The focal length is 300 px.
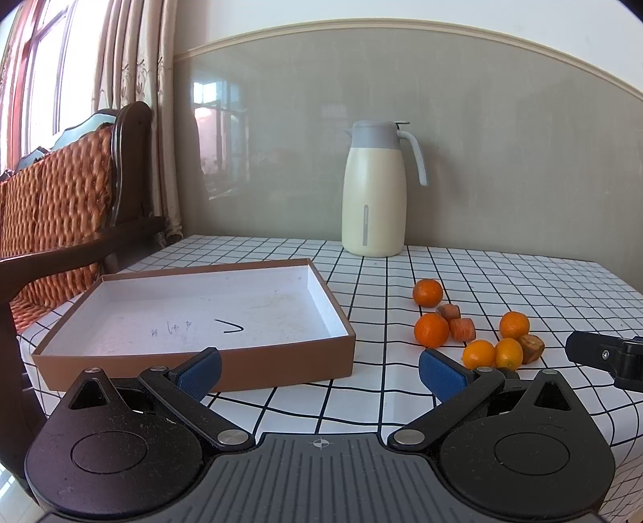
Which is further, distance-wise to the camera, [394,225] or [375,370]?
[394,225]

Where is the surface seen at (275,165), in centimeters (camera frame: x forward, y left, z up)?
(70.4, 11.4, 28.1)

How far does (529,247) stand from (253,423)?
74.0cm

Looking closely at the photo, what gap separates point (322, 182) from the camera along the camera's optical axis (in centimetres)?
69.6

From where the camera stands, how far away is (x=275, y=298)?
1.368 feet

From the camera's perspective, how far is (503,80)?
504mm

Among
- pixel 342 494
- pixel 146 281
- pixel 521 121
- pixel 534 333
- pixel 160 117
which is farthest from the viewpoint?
pixel 160 117

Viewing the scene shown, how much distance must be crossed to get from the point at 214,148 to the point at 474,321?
0.731 m

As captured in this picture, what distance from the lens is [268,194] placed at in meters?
0.734

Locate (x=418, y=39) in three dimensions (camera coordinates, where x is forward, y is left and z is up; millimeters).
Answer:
(519, -230, 569)

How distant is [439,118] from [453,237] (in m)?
0.285

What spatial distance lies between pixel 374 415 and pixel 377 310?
18.5 cm

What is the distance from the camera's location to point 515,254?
24.13 inches

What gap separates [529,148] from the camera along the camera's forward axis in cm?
54.8

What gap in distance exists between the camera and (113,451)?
46 millimetres

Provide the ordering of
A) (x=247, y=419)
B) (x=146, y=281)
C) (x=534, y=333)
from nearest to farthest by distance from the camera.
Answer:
(x=247, y=419), (x=534, y=333), (x=146, y=281)

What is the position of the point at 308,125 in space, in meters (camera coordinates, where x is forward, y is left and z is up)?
(0.654, 0.031, 0.367)

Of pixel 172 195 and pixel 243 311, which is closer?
pixel 243 311

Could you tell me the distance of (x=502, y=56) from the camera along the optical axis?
47.9cm

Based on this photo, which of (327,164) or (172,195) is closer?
(327,164)

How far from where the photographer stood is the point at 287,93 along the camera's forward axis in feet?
2.080

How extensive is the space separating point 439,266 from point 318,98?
1.557ft

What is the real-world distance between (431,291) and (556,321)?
20.5 centimetres
